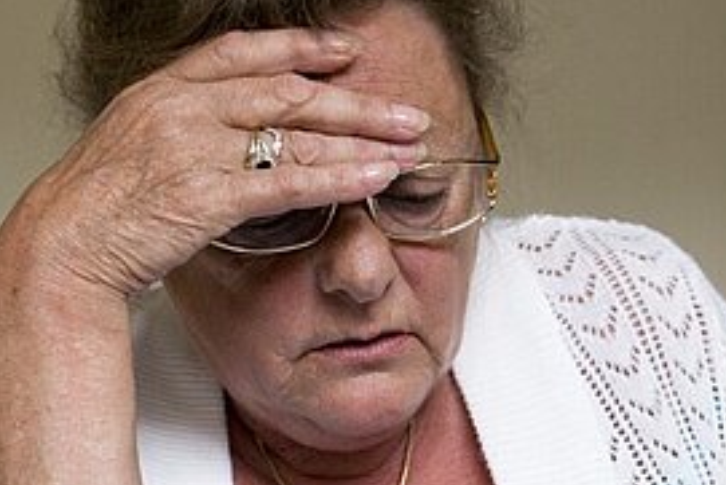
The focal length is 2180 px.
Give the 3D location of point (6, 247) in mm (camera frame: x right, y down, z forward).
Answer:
(-174, 3, 1085)

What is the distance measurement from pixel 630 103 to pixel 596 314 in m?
1.30

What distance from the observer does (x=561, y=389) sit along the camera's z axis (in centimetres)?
130

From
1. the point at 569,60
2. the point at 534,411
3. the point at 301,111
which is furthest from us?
the point at 569,60

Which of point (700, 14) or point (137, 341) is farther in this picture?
point (700, 14)

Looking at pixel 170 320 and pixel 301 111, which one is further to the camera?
pixel 170 320

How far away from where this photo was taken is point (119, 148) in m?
1.08

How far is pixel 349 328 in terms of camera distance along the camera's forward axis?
44.5 inches

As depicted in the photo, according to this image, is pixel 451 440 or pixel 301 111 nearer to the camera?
pixel 301 111

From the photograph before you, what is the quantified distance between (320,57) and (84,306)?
0.17 m

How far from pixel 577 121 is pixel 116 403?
5.16 ft

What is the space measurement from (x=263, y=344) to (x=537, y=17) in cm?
142

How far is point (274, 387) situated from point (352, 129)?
0.56 ft

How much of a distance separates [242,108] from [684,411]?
15.3 inches

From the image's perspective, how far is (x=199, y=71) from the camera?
3.52ft

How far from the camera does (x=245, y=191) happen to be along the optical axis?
1.06 m

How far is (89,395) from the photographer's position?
42.2 inches

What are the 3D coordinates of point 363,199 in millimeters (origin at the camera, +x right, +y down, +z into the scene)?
(0, -21, 1082)

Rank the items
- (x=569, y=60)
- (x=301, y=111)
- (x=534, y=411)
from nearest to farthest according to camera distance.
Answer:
(x=301, y=111)
(x=534, y=411)
(x=569, y=60)

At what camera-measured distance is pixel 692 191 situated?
2.60 m

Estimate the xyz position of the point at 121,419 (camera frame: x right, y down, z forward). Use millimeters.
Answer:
(-118, 87, 1078)

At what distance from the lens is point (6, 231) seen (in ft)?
3.57

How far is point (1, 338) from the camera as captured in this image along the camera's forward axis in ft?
3.53
